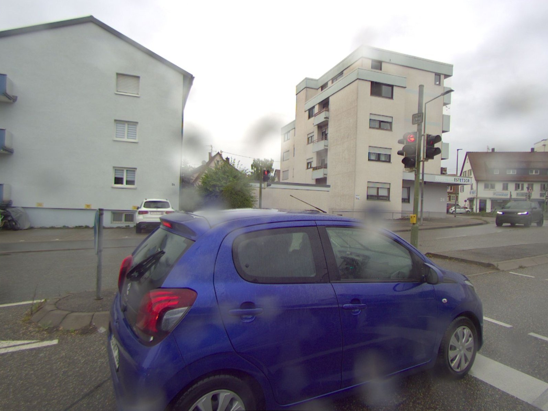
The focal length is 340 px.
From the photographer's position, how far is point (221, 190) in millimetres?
16918

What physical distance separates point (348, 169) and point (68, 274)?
2240 centimetres

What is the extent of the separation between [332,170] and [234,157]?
15.7 metres

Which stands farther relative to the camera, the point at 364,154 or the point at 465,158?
the point at 465,158

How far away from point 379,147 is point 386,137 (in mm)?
1143

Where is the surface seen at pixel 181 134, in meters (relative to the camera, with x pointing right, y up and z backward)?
(-5.63, 4.20, -20.58)

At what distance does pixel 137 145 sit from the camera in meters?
19.9

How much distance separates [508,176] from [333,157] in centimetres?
5323

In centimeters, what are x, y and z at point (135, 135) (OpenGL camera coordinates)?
(-823, 402, -1999)

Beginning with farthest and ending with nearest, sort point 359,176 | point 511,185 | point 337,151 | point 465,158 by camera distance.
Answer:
point 465,158
point 511,185
point 337,151
point 359,176

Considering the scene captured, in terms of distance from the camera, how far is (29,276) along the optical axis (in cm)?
1796

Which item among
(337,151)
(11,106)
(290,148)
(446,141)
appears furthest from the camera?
(290,148)

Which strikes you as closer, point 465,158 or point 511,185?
point 511,185

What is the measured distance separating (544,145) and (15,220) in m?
93.0

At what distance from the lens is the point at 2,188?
1709 cm

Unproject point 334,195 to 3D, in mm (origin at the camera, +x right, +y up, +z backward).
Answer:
(5743, 895, -32194)

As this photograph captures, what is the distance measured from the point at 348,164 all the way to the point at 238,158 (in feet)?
45.0

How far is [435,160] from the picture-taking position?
34637 millimetres

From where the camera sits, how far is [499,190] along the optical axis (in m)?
67.5

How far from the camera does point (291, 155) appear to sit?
47.5 m

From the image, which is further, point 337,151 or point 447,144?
point 447,144

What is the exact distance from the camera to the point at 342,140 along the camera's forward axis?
3108 centimetres

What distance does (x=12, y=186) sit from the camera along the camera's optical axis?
17824mm
